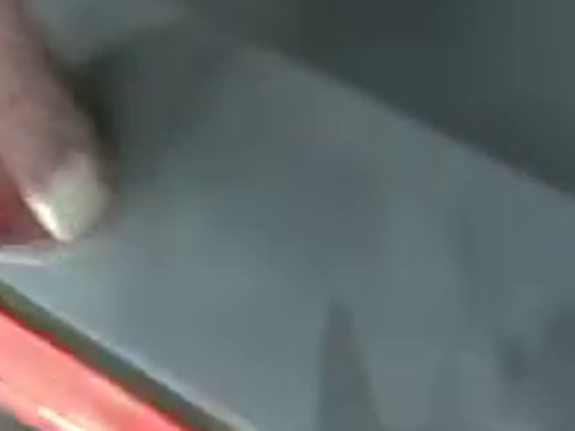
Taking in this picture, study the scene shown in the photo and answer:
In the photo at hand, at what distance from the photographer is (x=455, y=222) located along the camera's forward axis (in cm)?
36.6

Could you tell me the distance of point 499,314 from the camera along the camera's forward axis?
349 mm

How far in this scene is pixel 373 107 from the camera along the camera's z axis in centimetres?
38.9

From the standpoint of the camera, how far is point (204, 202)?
0.376 metres

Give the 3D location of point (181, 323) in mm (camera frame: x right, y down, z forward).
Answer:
(-39, 40, 354)

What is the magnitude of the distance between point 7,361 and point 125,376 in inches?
1.74

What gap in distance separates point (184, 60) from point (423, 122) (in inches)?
4.06

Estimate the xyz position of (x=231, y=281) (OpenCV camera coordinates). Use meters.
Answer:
(-0.021, 0.025, 0.361)

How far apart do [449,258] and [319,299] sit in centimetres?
5.1

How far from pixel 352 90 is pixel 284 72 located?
0.029m

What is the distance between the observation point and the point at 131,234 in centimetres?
37.1

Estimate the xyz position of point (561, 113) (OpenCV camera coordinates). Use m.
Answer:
(0.108, -0.040, 0.381)

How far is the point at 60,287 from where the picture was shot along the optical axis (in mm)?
361

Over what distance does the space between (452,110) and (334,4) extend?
0.071 m

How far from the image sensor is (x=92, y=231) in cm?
37.2

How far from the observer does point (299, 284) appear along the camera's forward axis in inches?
14.13

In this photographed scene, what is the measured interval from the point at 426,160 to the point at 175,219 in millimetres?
100

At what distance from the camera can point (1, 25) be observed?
9.59 inches
